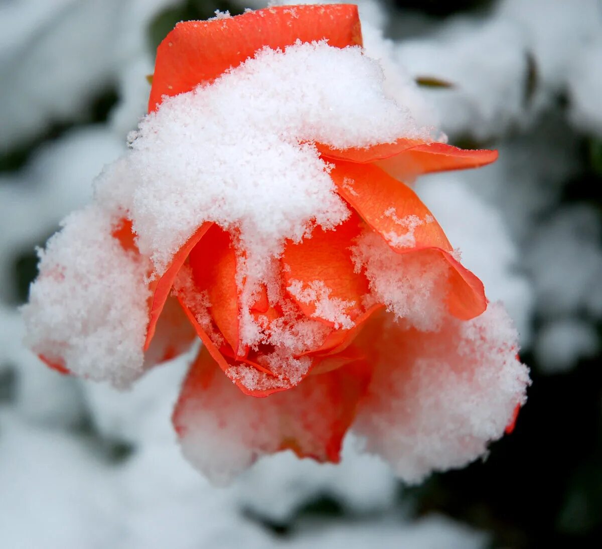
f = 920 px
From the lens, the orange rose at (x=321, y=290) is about 0.133m away.
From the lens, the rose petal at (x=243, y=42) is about 0.136m away.
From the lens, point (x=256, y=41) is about 0.136m away.
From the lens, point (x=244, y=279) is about 0.131m away.
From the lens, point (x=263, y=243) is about 0.132m away.
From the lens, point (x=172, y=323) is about 0.158m away.
